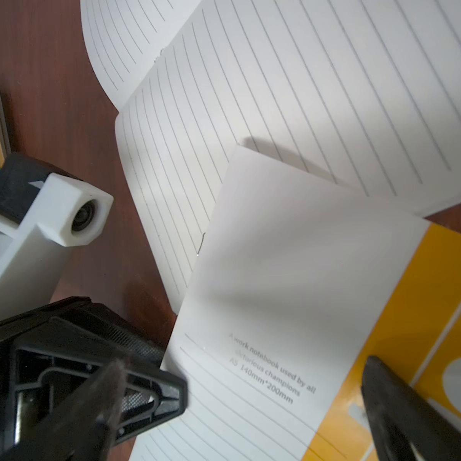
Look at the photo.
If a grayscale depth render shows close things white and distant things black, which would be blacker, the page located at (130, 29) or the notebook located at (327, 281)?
the page
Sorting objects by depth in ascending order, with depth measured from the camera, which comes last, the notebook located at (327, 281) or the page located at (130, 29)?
the page
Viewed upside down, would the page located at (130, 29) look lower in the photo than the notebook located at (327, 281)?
yes
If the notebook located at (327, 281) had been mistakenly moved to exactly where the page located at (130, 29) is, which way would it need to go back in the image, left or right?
right
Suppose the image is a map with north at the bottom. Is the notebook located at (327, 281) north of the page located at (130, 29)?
yes
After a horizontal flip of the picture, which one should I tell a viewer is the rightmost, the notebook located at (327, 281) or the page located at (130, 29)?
the page
